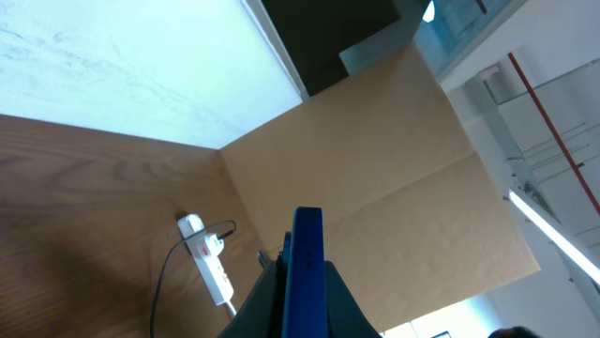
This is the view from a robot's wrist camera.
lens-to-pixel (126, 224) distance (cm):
52.8
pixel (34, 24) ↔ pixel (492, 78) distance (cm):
335.9
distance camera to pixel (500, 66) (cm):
272.9
